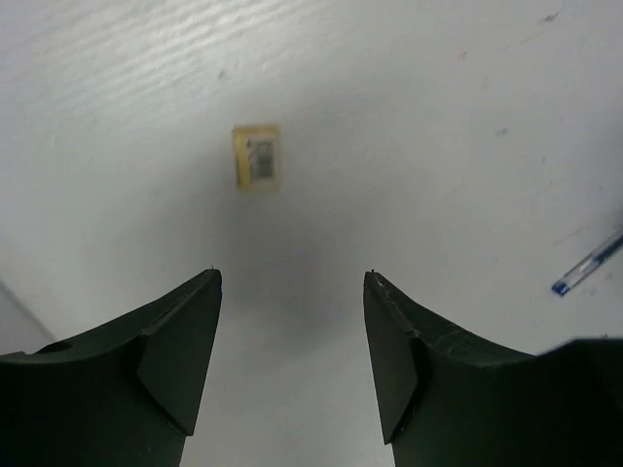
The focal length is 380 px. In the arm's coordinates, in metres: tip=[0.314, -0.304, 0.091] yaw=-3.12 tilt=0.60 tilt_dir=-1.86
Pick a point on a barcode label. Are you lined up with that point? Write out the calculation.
Barcode label: pixel (260, 148)
Spot straight below the gripper: (269, 224)
Offset right in the picture ≈ -0.005 m
Offset up in the picture ≈ 0.044 m
Picture right, in the arm's axes = (cos(yaw), sin(yaw)) = (cos(-3.12), sin(-3.12)) = (-1.000, -0.022)
Picture up, in the arm's axes = (-sin(yaw), cos(yaw)) = (0.022, -1.000)
Move = offset right * picture right + offset up * picture up = -0.005 * (-1.000, -0.022) + 0.044 * (0.022, -1.000) = (0.006, -0.044) m
New position = tip + move = (0.314, -0.304) + (0.006, -0.044) = (0.320, -0.348) m
Distance to move = sqrt(0.006^2 + (-0.044)^2) = 0.044 m
Lined up (within 0.02 m)? 0.044 >= 0.02, so no
